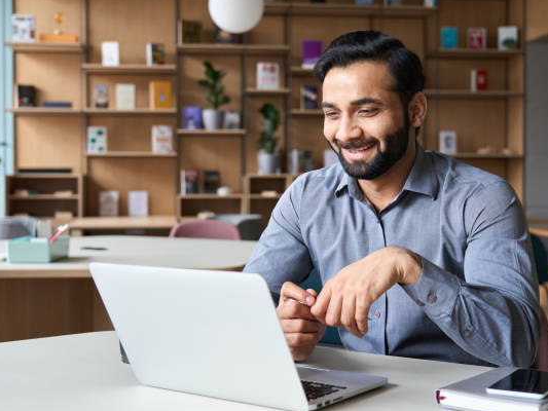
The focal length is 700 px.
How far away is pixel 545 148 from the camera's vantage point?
6.54 meters

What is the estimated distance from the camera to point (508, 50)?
6.42 meters

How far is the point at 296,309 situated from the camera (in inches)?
51.0

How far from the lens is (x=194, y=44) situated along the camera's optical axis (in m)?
6.16

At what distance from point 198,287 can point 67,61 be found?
583 centimetres

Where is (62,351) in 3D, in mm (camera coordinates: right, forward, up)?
(-421, 1397, -291)

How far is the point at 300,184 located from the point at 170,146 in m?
4.66

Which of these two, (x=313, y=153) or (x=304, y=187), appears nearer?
(x=304, y=187)

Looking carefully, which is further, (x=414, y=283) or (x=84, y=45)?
(x=84, y=45)

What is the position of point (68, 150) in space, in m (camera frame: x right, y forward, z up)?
(-1.88, 6.40, 0.50)

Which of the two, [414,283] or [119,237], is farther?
[119,237]

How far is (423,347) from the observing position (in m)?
1.57

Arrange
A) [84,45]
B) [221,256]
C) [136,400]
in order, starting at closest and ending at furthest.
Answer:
[136,400] < [221,256] < [84,45]

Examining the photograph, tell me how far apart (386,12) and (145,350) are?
5.81m

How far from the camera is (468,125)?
22.2 ft

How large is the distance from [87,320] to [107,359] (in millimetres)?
1871

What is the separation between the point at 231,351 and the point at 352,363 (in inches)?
14.5

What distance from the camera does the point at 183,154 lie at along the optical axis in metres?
6.49

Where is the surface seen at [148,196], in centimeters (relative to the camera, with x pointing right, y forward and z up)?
(-116, 651, 8)

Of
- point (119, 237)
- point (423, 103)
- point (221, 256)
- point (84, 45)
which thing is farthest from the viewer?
point (84, 45)

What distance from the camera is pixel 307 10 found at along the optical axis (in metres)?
6.40

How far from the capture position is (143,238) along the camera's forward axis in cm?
373

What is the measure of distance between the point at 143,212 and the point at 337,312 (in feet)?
17.8
